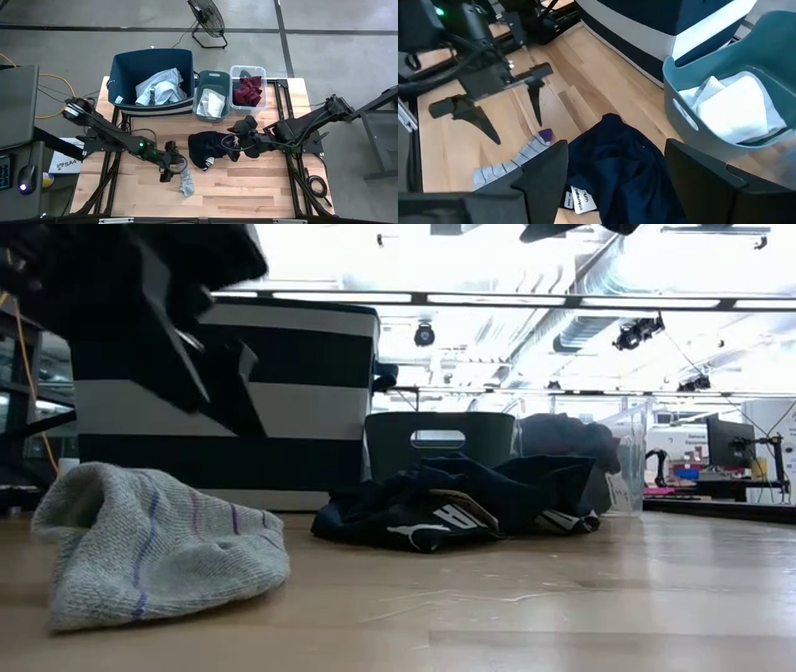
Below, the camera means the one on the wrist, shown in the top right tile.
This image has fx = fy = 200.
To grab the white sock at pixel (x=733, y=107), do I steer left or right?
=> right
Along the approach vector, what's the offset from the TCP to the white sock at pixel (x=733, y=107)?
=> 219 mm
